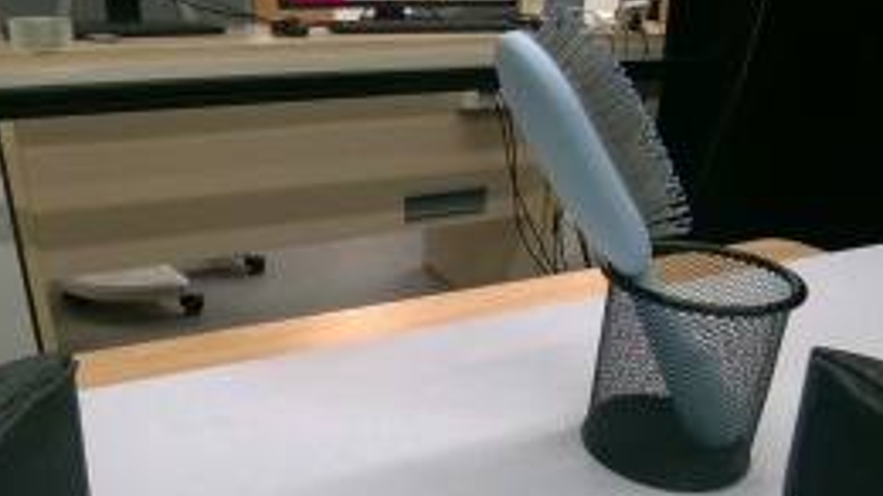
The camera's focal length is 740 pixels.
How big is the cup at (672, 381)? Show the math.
True size ≈ 12.5 cm
Edges: (640, 479), (717, 247)
Size in pixels = √((717 - 640)² + (479 - 247)²) = 244 px
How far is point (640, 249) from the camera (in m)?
0.308
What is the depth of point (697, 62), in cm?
139.3
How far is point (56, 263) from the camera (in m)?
1.424
